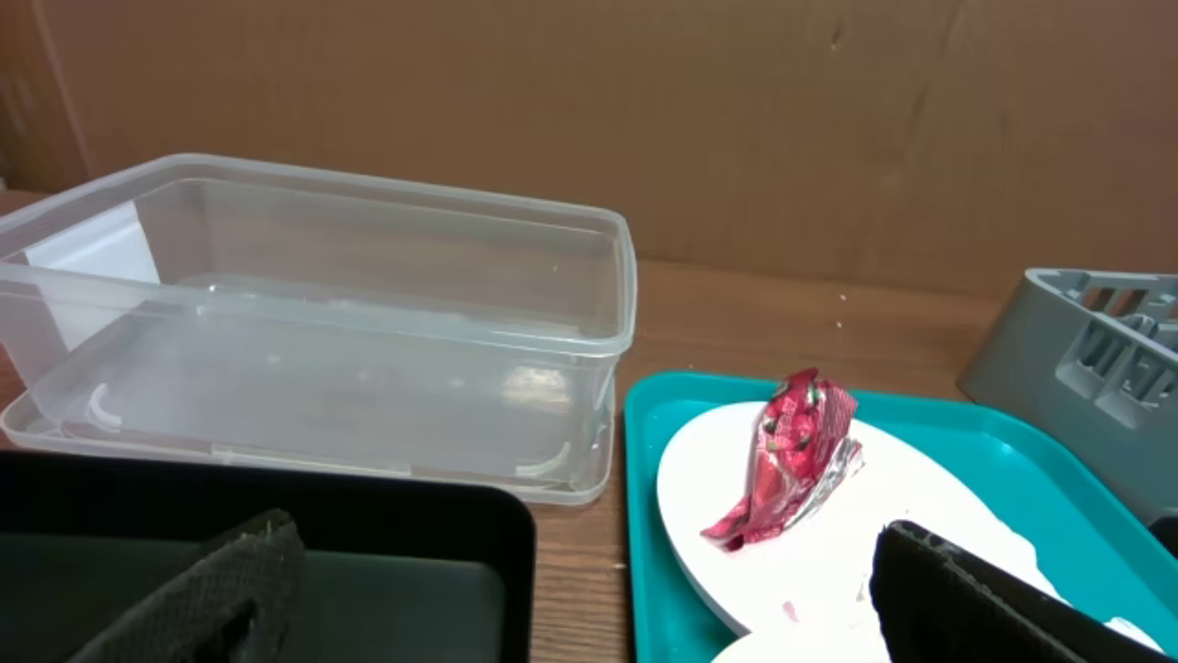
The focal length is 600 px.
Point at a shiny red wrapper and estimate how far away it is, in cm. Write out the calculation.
Location: (803, 452)
Opposite edges: (756, 450), (831, 489)
Apparent size = sqrt((831 - 756)^2 + (489 - 450)^2) = 85 px
Real size: about 4.5 cm
Depth = focal length * real size / apparent size = 600 * 4.5 / 85 = 31.8 cm
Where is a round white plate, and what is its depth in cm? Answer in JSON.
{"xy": [807, 569], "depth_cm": 29.6}
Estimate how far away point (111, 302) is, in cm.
26.3
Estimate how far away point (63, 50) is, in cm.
51.1
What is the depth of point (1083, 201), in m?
0.608
